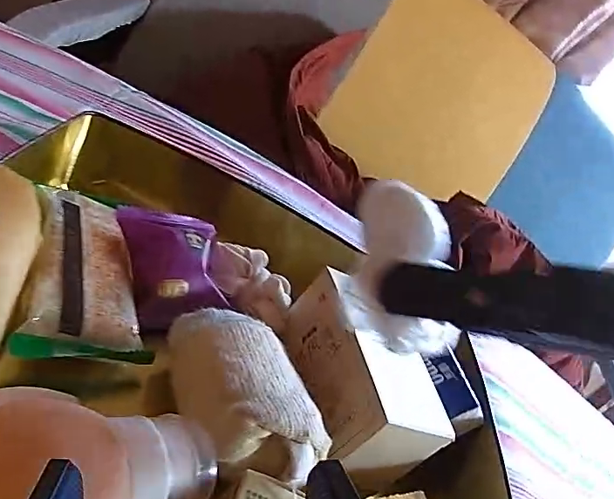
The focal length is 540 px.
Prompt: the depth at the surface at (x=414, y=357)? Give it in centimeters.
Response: 26 cm.

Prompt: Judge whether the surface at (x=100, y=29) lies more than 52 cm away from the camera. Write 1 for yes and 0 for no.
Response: 1

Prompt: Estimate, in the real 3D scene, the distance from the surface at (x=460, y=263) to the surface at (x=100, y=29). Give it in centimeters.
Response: 61 cm.

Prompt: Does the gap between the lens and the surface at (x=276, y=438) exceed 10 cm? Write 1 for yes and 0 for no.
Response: 1

